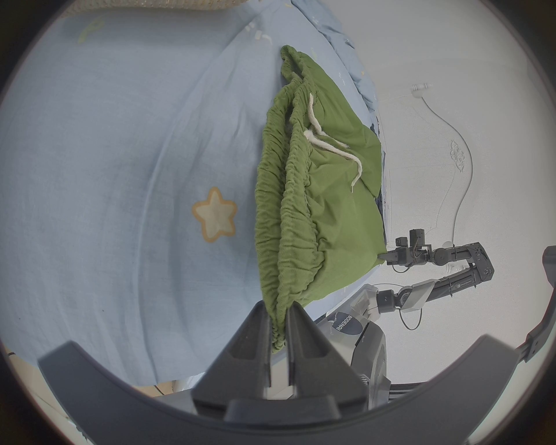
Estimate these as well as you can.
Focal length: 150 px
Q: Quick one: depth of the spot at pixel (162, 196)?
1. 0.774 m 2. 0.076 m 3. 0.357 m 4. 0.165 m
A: 2.
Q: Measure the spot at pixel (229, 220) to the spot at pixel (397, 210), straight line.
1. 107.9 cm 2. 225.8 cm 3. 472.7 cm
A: 1.
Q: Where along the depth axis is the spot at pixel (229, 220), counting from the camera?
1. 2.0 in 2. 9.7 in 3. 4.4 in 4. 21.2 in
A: 3.
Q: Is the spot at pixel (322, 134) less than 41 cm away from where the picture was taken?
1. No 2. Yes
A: 2.
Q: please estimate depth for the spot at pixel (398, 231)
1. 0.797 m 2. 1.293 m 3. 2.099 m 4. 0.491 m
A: 1.
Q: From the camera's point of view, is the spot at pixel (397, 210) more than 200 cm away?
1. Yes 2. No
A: 2.
